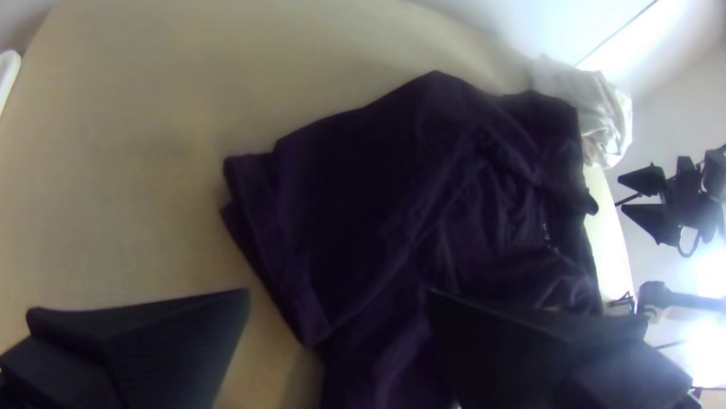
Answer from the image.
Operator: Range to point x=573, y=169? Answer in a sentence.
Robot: The depth of point x=573, y=169 is 379 millimetres.
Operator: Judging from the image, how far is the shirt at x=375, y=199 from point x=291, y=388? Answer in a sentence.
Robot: The shirt at x=375, y=199 and point x=291, y=388 are 161 millimetres apart.
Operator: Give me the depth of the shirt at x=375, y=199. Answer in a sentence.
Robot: The shirt at x=375, y=199 is at a depth of 244 millimetres.
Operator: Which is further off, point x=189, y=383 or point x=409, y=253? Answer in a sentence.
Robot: Seen from the camera, of point x=189, y=383 and point x=409, y=253 the further one is point x=409, y=253.
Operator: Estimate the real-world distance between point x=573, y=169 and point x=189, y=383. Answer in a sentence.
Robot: The vector from point x=573, y=169 to point x=189, y=383 has a length of 504 millimetres.
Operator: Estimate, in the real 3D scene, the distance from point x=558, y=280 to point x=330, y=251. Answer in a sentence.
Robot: Taking depth into account, point x=558, y=280 and point x=330, y=251 are 253 millimetres apart.
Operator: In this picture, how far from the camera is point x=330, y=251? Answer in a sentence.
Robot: The picture puts point x=330, y=251 at a depth of 216 millimetres.
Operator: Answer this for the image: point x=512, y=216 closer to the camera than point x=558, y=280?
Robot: No.
